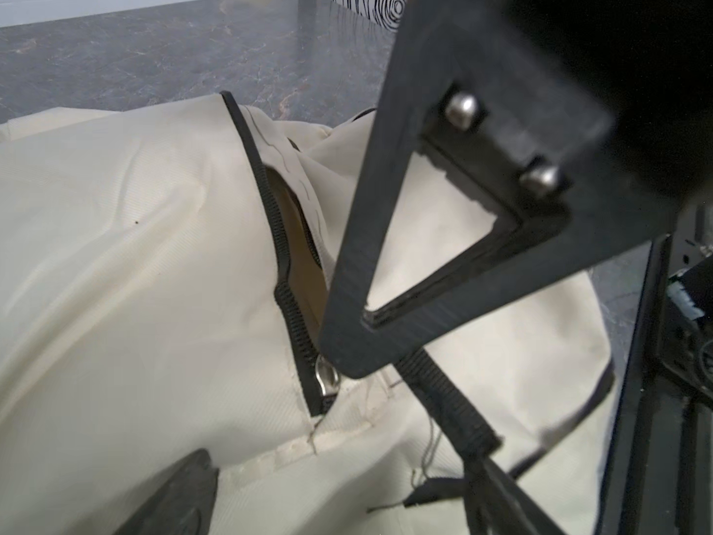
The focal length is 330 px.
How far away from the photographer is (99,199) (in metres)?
0.157

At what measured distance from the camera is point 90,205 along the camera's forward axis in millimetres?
154

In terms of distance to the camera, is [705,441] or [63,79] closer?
[705,441]

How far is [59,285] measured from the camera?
0.418ft

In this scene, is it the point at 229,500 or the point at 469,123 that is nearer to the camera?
the point at 469,123

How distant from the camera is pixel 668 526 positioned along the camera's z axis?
0.684 feet

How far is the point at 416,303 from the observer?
8.4 centimetres

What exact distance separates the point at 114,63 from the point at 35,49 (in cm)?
8.3

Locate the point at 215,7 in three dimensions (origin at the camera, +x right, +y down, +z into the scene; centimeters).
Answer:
(-22.6, -38.9, 52.2)

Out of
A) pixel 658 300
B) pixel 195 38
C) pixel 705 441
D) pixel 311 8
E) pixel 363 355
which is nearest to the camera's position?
pixel 363 355

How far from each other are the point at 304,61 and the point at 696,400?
0.543 metres

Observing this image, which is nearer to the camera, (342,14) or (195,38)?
(195,38)

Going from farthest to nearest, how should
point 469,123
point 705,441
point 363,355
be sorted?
point 705,441 > point 363,355 > point 469,123

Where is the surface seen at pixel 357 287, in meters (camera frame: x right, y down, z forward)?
(0.000, 0.005, 0.082)

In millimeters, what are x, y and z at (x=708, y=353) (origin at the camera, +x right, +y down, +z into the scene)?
(288, 66, 284)

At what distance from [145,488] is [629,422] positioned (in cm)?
30.5

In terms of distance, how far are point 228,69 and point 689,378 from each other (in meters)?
0.549

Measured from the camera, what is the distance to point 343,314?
8.4cm

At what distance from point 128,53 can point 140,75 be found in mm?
53

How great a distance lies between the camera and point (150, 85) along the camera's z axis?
36.3 cm

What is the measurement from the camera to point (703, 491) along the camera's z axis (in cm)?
22.5

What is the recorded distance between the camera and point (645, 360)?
0.926 feet

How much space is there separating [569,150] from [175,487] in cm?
10.7
